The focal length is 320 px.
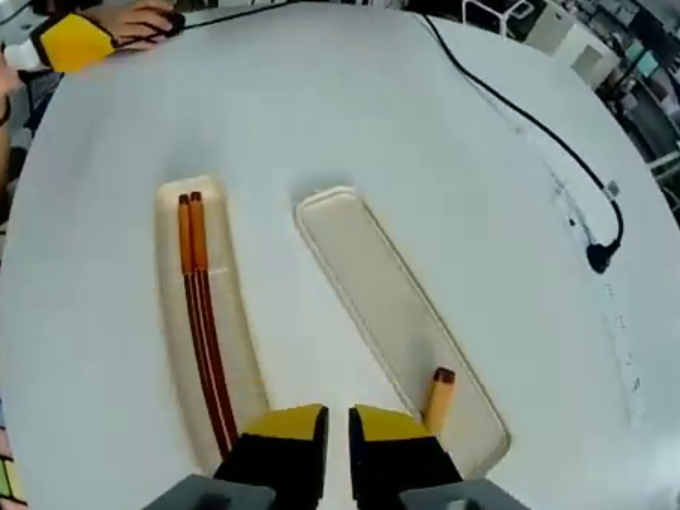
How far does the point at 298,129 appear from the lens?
0.265 meters

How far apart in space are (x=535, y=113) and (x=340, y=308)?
0.435 m

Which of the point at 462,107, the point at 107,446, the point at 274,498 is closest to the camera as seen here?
the point at 274,498

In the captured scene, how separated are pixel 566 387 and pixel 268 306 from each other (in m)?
0.259

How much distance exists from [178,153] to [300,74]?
0.161 m

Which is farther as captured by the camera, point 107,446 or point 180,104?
point 180,104

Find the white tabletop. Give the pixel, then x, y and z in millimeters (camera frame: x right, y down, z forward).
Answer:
(361, 129), at (20, -117, 280)

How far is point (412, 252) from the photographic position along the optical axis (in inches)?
9.15

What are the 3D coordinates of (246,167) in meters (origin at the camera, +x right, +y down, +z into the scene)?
(-0.074, -0.070, 0.238)

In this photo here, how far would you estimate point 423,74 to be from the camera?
352 millimetres

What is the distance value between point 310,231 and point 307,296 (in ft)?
0.155

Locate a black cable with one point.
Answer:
(536, 123)

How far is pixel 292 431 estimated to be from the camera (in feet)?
0.283

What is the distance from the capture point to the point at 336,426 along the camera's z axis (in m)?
0.171

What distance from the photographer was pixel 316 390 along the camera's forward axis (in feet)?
0.588

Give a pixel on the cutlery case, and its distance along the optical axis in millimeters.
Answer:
(213, 339), 176 millimeters

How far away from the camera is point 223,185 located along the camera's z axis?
0.747 ft

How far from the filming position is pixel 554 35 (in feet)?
6.161

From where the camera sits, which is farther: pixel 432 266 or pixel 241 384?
pixel 432 266

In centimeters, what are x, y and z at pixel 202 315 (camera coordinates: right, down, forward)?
(-8.4, 3.7, 18.0)
